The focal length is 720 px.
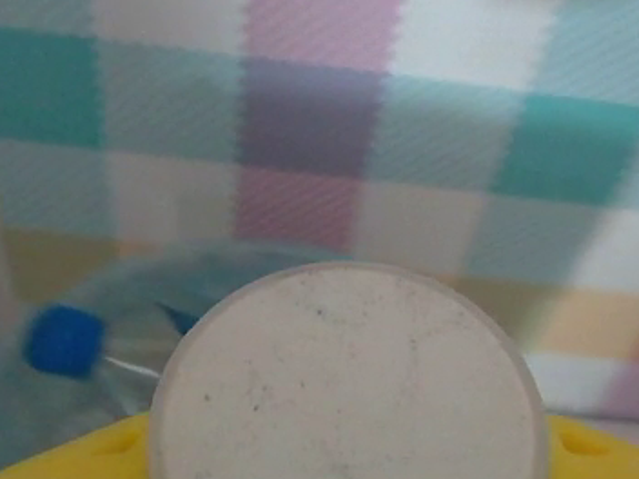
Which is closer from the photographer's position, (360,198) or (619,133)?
(619,133)

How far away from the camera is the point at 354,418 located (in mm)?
70

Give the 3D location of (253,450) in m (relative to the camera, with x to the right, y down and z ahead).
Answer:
(-0.006, 0.019, 0.068)

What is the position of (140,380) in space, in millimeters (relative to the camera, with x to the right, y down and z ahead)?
(-86, 67, 352)

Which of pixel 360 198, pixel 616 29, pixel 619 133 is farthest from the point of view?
pixel 360 198

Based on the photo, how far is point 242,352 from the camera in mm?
75

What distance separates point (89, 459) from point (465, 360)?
4.1cm

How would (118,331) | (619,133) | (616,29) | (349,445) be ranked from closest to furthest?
(349,445) < (118,331) < (616,29) < (619,133)

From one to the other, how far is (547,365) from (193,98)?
15.62 inches

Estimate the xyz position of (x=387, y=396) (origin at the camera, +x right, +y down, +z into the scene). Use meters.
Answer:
(0.007, 0.016, 0.072)

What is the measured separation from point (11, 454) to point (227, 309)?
31.1 cm

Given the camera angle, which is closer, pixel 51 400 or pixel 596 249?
pixel 51 400

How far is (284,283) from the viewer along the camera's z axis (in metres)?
0.081

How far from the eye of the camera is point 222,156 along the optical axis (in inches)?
18.86

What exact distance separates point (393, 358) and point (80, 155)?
446 millimetres

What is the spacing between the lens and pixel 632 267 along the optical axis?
21.39 inches

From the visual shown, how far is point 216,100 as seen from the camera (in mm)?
446

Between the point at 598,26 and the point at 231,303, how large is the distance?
1.251 ft

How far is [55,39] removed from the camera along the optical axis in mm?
417

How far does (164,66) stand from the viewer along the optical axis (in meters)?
0.428

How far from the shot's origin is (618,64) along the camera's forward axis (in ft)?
1.356

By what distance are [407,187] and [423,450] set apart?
0.431 m

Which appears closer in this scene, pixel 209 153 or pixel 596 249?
pixel 209 153
